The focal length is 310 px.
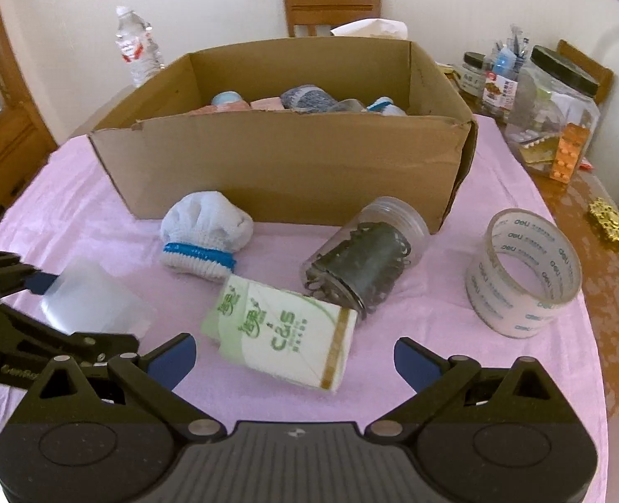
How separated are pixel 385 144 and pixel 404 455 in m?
0.17

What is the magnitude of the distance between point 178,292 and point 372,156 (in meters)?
0.17

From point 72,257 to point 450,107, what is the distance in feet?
1.17

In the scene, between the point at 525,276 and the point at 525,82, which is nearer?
the point at 525,276

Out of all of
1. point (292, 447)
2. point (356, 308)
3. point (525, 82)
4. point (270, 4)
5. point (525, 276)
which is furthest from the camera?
point (270, 4)

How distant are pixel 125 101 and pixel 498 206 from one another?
36.0 centimetres

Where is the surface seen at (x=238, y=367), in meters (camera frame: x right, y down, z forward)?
(-0.043, 0.070, 0.176)

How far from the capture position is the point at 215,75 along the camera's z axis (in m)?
0.34

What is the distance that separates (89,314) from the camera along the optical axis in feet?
0.55

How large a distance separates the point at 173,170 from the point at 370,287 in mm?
162

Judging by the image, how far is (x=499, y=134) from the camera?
1.094 ft

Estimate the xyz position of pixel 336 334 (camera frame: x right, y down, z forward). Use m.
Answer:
(0.013, 0.041, 0.148)

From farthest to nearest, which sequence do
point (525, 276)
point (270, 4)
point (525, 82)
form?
point (270, 4), point (525, 82), point (525, 276)

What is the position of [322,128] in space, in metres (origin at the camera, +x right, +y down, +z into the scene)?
(0.008, -0.071, 0.169)

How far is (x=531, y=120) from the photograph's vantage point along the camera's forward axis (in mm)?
265

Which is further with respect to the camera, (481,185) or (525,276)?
(481,185)

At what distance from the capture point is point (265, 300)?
16.0 cm

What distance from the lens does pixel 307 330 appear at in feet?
0.49

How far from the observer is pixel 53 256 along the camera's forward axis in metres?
0.24

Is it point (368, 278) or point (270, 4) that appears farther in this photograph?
point (270, 4)

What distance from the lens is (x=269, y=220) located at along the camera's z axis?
242 millimetres

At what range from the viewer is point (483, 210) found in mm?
247

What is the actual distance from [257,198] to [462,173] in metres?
0.15
